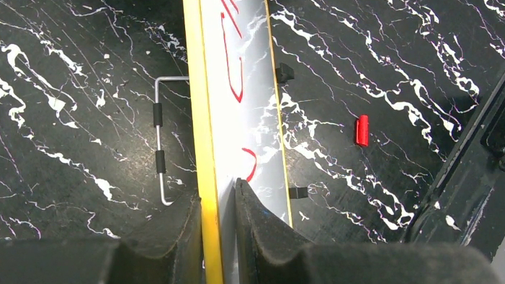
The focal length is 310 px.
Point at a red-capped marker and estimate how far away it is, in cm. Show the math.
Pixel: (362, 137)
Endpoints: (362, 115), (362, 145)
Apparent size = 145 − 115 = 30 px
Real size ≈ 4.1 cm
Distance from the camera = focal length × real size / apparent size = 310 × 4.1 / 30 = 42.4 cm
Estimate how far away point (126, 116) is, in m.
0.367
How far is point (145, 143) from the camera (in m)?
0.367
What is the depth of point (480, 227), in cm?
44.8
